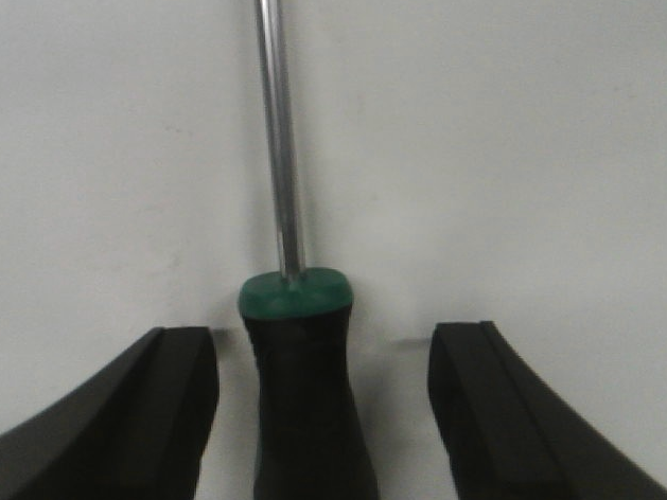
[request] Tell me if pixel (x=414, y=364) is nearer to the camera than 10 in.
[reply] yes
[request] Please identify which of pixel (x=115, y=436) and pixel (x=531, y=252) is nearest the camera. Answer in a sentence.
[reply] Pixel (x=115, y=436) is closer.
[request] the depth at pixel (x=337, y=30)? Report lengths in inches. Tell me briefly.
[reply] Maybe 4.8 in.
